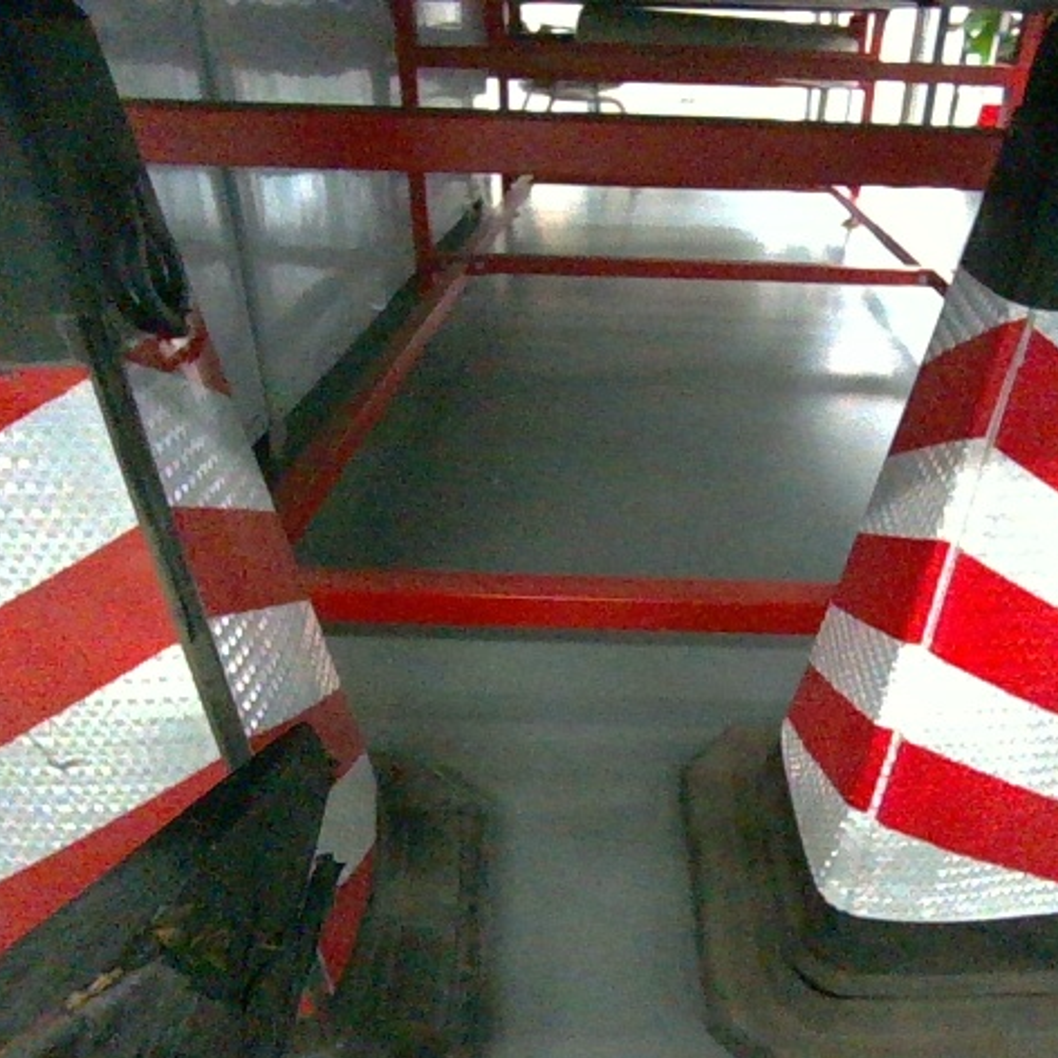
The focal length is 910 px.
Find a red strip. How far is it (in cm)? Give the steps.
Position in the image: (93, 622)
Edge pixels: (12, 602), (70, 703)
Size in the image = √((70 − 12)² + (703 − 602)²) = 116 px
Real size ≈ 5.2 cm
Depth = focal length × real size ÷ size in the image = 910 × 5.2 ÷ 116 = 40.8 cm
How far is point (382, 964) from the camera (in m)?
0.612
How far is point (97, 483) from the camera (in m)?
0.370
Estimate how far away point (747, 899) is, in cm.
71.2
